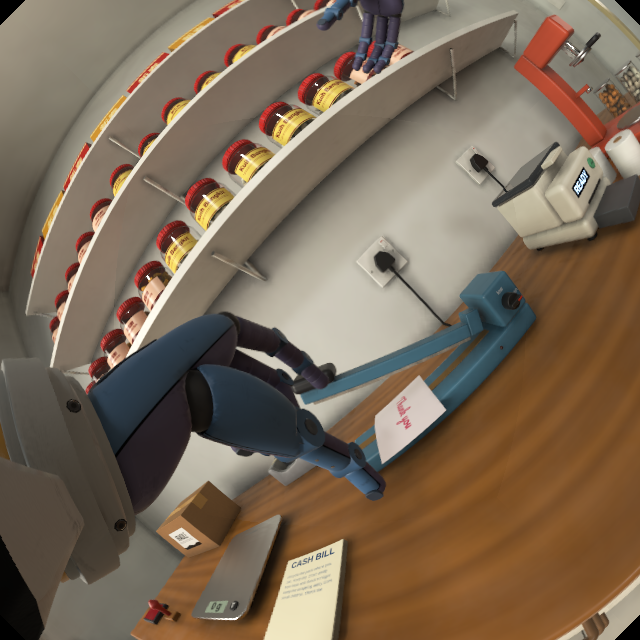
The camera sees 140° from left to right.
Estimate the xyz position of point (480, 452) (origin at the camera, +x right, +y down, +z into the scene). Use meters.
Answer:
(0.155, 0.128, 0.198)

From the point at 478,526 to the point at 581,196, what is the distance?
1.348 feet

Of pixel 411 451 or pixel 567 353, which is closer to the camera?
pixel 567 353

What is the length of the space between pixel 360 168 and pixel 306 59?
39.2 centimetres

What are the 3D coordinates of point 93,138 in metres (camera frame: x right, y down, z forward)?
(-0.783, -0.628, 0.502)

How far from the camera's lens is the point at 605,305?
15.4 cm

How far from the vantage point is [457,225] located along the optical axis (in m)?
0.543

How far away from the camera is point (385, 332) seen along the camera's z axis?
594 mm

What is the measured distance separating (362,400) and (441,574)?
504mm

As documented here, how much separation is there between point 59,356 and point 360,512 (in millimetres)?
969

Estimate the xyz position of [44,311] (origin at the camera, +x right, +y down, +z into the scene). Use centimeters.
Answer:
(-113.0, -3.5, 64.6)

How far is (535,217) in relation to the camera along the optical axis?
0.982ft

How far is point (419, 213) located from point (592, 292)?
43.8 cm

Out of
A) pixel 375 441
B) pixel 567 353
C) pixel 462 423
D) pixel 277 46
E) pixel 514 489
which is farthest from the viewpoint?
pixel 277 46

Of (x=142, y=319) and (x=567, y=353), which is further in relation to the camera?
(x=142, y=319)

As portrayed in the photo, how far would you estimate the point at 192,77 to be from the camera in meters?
0.508

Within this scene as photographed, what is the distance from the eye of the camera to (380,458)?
30.5 cm

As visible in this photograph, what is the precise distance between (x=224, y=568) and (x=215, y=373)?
479 mm

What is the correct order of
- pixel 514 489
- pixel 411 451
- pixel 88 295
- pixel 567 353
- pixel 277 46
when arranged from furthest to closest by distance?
pixel 88 295
pixel 277 46
pixel 411 451
pixel 567 353
pixel 514 489

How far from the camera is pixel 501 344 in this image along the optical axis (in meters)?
0.270

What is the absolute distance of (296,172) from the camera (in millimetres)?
455

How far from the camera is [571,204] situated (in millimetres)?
210

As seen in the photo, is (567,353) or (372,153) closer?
(567,353)
